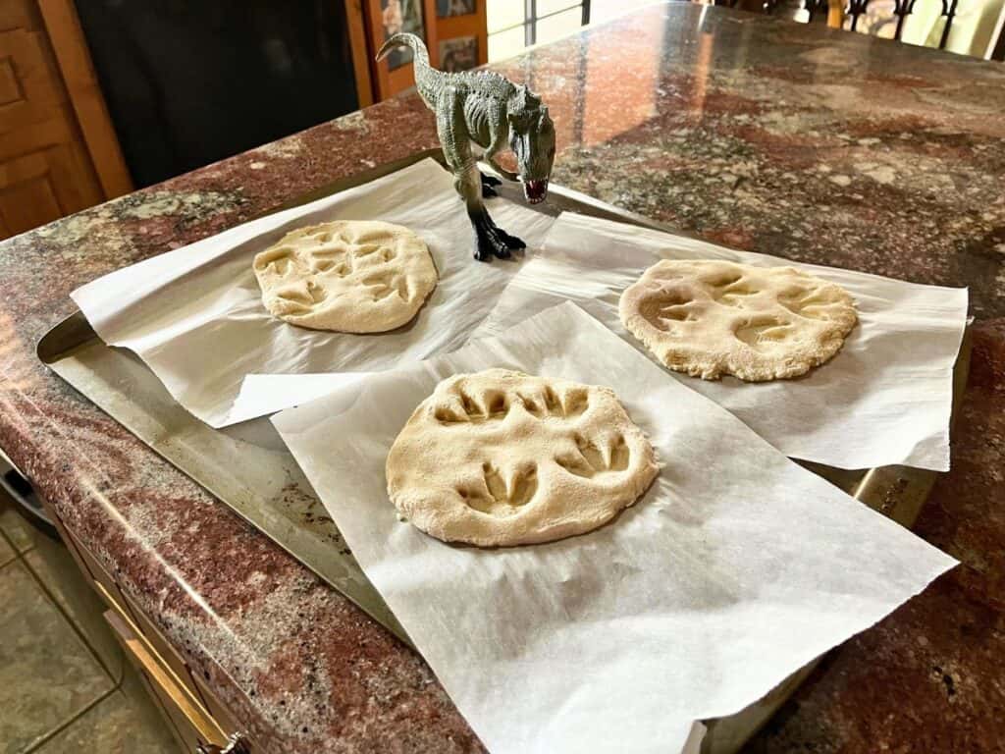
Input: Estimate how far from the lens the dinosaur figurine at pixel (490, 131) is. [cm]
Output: 69.5 centimetres
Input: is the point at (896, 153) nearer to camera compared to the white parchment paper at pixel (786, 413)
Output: no
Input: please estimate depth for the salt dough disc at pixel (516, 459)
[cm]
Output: 57.9 centimetres
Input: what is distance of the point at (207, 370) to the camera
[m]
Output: 0.665 metres
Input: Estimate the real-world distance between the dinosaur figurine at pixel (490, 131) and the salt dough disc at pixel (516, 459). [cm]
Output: 24.0 centimetres
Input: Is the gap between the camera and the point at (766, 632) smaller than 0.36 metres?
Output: no
